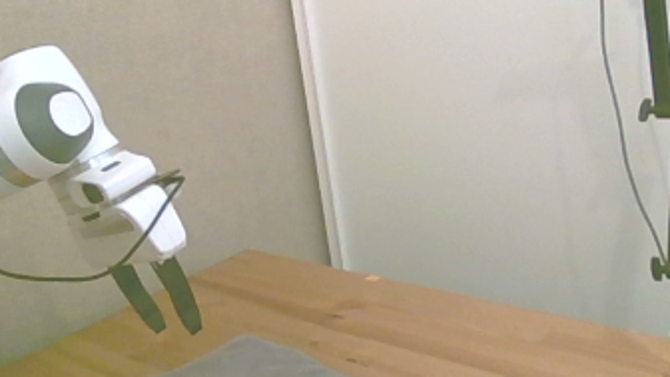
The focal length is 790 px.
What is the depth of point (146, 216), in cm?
80.4
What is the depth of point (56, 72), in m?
0.81
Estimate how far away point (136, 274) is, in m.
0.93
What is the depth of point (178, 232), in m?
0.82
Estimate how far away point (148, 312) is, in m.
0.94
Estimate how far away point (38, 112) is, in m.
0.73
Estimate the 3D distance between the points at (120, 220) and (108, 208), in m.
0.03
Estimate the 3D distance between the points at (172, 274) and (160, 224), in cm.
7.2
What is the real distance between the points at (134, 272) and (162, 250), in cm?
14.3
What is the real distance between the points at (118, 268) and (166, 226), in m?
0.14
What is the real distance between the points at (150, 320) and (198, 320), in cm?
8.9
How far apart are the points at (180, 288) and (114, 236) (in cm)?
9.2
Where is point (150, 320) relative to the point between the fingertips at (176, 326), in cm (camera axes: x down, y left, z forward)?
-0.3, 3.6, 2.2
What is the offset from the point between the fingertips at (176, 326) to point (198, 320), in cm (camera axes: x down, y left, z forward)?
-1.4, -3.2, -3.4
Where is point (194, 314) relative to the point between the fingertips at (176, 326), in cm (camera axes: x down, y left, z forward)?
-2.1, -2.9, -3.8
